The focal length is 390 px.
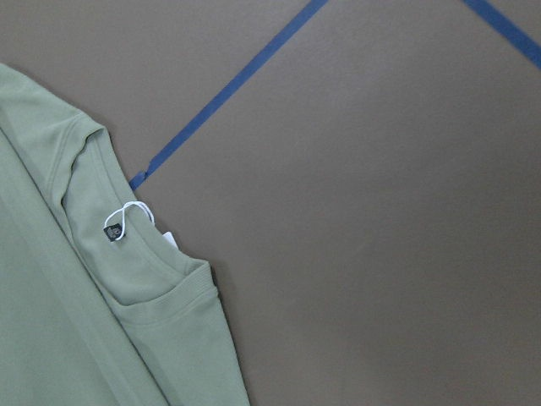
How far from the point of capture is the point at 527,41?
0.789 feet

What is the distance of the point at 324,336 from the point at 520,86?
0.20 m

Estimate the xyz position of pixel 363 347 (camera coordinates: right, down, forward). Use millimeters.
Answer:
(60, 96, 258)

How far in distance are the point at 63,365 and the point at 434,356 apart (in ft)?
1.00

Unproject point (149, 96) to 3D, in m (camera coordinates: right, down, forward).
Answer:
(-0.106, -0.091, 0.337)

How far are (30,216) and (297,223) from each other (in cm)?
26.4

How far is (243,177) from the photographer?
0.30 meters

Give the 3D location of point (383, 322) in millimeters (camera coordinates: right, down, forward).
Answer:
(73, 79, 254)

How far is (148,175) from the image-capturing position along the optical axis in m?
0.33

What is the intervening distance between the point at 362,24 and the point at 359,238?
15.2 centimetres

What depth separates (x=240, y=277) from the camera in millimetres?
293

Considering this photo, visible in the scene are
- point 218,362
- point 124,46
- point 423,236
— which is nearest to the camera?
point 423,236

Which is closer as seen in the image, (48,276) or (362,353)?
(362,353)

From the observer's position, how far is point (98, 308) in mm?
333

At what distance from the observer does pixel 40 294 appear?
0.36 meters

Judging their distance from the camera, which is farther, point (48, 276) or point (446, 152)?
point (48, 276)

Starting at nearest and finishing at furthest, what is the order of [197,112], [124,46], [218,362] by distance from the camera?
1. [218,362]
2. [197,112]
3. [124,46]

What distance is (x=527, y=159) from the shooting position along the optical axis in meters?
0.23

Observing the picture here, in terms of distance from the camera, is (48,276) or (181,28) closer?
(181,28)

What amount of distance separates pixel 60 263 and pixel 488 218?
1.128ft

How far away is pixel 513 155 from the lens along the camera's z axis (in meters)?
0.24

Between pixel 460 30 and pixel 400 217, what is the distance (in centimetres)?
12.8

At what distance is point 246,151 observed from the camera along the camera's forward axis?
30.1 centimetres
